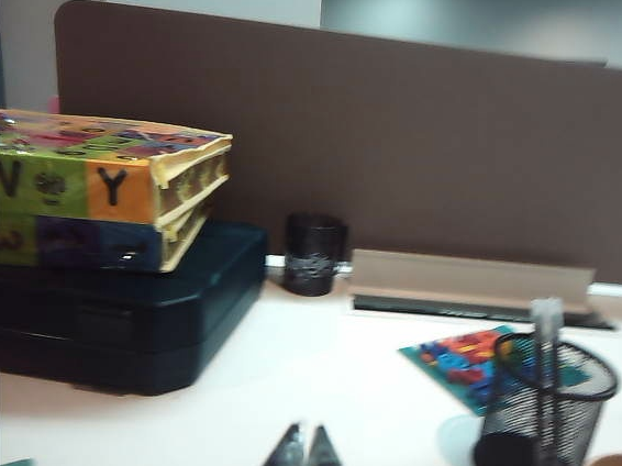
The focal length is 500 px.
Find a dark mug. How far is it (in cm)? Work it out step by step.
Location: (313, 254)
Endpoints: (313, 296), (318, 213)
Apparent size = √((318 − 313)² + (296 − 213)²) = 83 px
Real size ≈ 11.8 cm
Distance = focal length × real size ÷ apparent size = 500 × 11.8 ÷ 83 = 71.1 cm
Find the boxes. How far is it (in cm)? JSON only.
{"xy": [103, 188], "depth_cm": 41.1}
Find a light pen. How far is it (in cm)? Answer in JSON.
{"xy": [543, 359], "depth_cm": 39.7}
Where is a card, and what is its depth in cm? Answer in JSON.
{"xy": [473, 359], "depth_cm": 53.8}
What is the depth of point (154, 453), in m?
0.371
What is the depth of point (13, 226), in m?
0.428
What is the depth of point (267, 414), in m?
0.429
